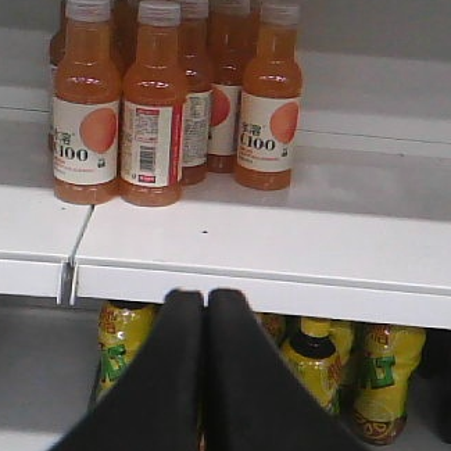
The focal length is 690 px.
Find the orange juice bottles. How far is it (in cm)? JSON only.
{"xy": [167, 100], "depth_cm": 64.7}
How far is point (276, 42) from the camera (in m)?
0.703
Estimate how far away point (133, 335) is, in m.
0.745
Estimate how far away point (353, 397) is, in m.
0.823
